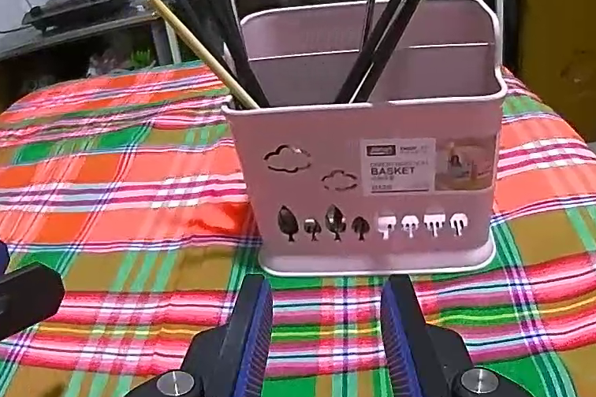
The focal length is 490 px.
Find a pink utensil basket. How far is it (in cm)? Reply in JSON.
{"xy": [406, 161], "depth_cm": 24.3}
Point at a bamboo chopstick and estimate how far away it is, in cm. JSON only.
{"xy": [248, 104], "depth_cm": 25.3}
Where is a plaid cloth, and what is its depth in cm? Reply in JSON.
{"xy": [113, 182], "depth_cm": 40.9}
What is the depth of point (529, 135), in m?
0.385
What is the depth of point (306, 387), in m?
0.214
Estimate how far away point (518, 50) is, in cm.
152.4
